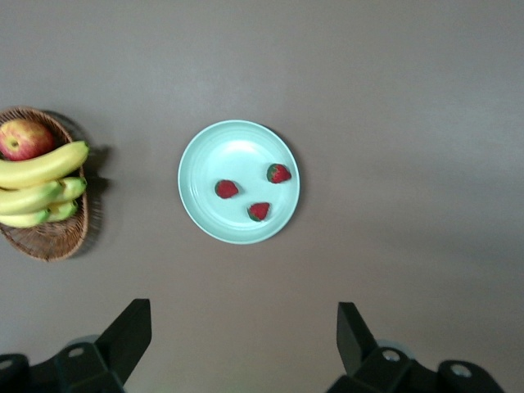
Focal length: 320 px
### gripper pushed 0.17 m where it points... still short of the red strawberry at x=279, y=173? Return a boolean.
True

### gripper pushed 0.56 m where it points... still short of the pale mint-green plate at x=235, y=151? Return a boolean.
False

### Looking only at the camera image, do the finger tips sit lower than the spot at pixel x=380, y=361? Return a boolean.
False.

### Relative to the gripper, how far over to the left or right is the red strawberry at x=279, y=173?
The side-to-side move that centers the gripper on the red strawberry at x=279, y=173 is 3.3 cm to the right.

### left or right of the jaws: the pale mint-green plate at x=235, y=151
Relative to my fingers, the pale mint-green plate at x=235, y=151 is on my left.

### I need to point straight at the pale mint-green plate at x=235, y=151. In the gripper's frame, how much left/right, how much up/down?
Aligning the claw with the pale mint-green plate at x=235, y=151 in the tool frame takes 3.8 cm to the left and 11.0 cm up.

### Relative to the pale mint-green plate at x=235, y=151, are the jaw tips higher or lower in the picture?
In the picture, the jaw tips appear lower than the pale mint-green plate at x=235, y=151.

